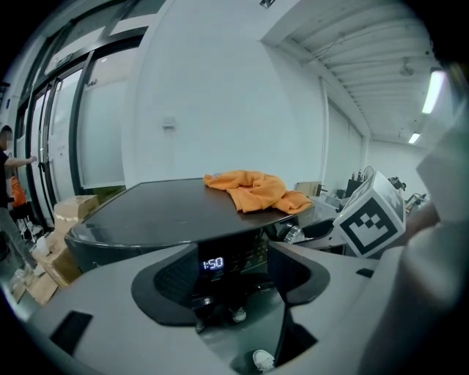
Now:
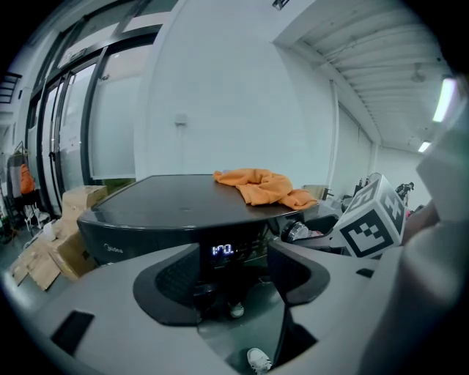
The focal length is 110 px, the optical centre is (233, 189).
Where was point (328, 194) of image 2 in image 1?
[322, 190]
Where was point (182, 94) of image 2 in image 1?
[169, 96]
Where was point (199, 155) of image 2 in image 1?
[189, 158]
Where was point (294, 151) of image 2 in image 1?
[286, 150]
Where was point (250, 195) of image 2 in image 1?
[241, 202]
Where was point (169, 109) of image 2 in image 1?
[156, 112]
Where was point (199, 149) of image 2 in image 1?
[189, 152]
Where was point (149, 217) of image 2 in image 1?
[134, 233]
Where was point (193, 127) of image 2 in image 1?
[181, 130]
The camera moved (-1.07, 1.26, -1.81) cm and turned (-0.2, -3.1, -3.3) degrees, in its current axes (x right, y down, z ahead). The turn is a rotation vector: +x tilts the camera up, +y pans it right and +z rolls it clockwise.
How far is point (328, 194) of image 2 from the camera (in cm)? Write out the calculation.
Same point in image 1: (322, 190)
Lens distortion: too large to triangulate
Depth ≈ 136.8 cm
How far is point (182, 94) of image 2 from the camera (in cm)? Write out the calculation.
Same point in image 1: (169, 96)
Lens distortion: too large to triangulate
Depth ≈ 67.0 cm
